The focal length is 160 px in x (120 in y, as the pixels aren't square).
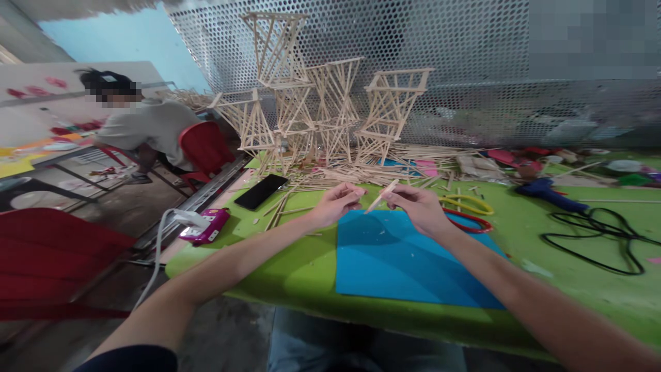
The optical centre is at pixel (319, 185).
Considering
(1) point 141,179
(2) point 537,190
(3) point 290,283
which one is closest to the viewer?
(3) point 290,283

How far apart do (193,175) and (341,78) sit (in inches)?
58.88

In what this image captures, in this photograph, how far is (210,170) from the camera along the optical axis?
1.380 m

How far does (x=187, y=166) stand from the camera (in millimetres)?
1229

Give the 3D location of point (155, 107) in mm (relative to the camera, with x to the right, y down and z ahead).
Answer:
(-998, -634, 989)

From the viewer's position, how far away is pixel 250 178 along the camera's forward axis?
55.0 centimetres

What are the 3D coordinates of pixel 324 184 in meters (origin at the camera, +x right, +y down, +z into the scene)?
(0.017, -0.008, 0.488)

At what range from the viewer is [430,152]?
58.0 cm

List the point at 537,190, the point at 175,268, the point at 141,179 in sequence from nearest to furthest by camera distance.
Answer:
the point at 175,268 → the point at 537,190 → the point at 141,179

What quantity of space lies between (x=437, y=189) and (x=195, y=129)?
1.499 metres

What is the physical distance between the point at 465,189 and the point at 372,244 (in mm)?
341

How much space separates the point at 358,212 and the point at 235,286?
0.303m

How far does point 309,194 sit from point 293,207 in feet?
0.232

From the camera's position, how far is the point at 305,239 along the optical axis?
0.348 m

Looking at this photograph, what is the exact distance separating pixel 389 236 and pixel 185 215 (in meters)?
0.412

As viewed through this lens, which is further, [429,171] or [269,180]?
[269,180]

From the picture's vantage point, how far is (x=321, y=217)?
30.5 cm

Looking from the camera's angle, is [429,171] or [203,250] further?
[429,171]

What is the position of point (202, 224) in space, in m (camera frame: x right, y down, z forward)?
(-0.247, 0.107, 0.345)

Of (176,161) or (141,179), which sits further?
(141,179)

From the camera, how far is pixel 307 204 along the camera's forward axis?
427 millimetres

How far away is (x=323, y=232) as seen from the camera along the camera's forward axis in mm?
357

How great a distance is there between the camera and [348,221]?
373 mm
